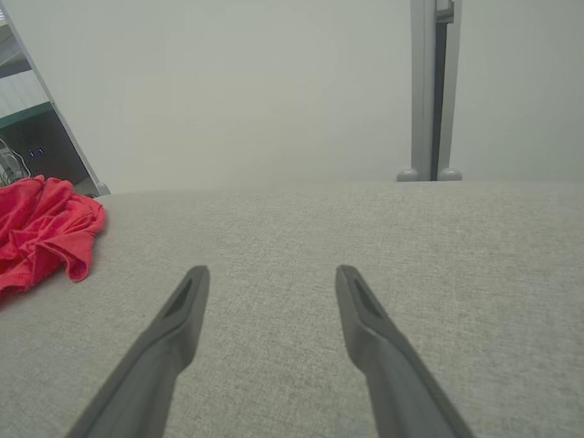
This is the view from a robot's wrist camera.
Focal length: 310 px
The camera is separated from point (x=224, y=32) by 607 mm.
The distance between the lens and point (x=326, y=374) is 140 mm.
The range from the camera to point (x=226, y=276) is 218 mm.
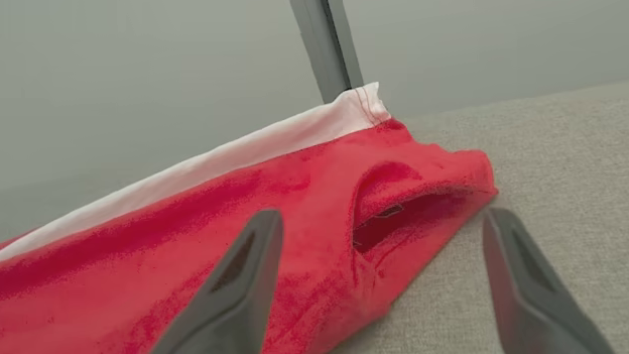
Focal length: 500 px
The camera is separated from point (x=373, y=268) by 204 mm.
The distance between the lens and point (x=358, y=46) is 648 mm.
The range from the camera to point (x=548, y=54) is 604 mm.
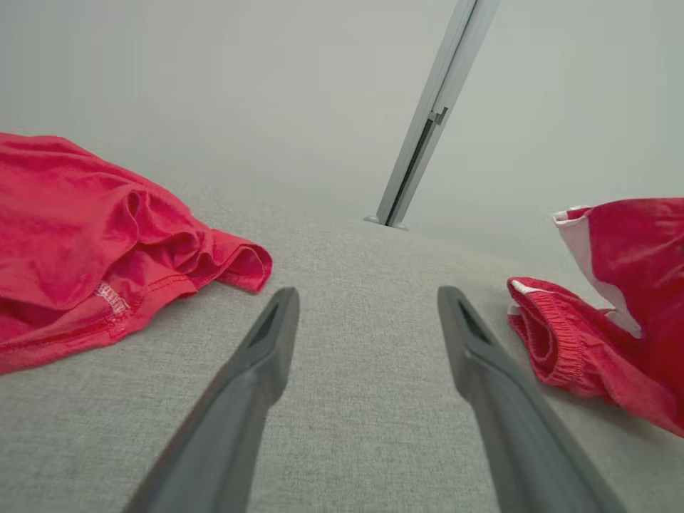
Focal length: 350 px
The camera is separated from point (x=591, y=40) by 613 mm.
The distance between the lens and point (x=558, y=355) is 240 mm.
The range from the camera to point (x=156, y=254) is 243 mm.
